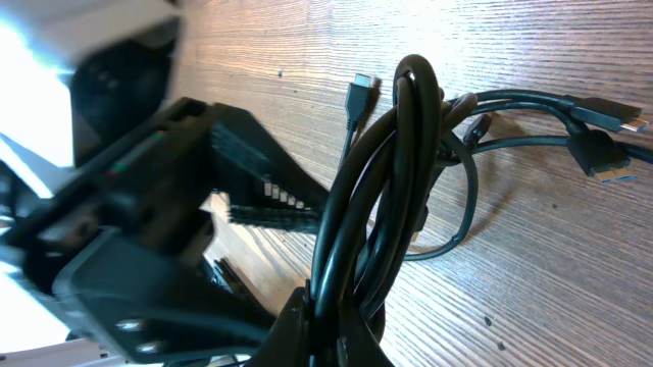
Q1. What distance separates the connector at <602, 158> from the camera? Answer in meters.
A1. 0.14 m

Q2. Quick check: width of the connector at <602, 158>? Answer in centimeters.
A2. 2 cm

